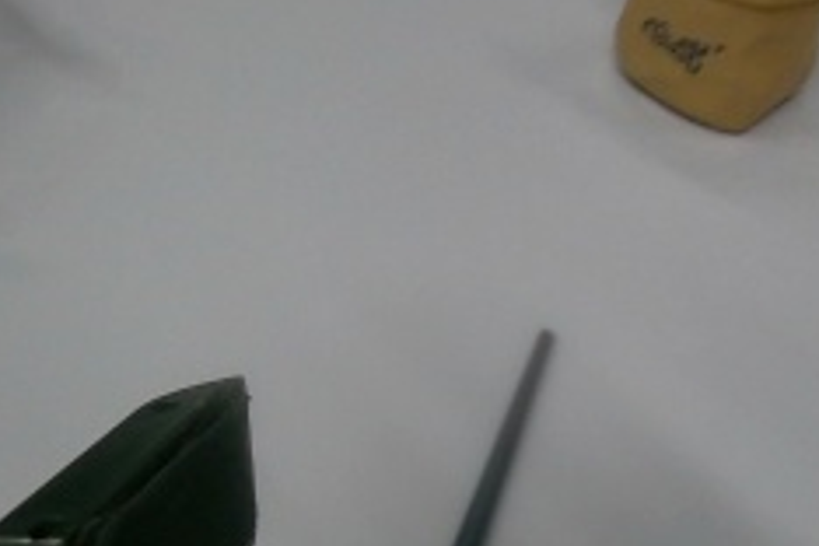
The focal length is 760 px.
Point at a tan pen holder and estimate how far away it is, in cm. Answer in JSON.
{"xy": [719, 22], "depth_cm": 28.8}
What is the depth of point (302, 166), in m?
0.318
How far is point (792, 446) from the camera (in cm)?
24.4
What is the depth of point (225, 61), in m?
0.358
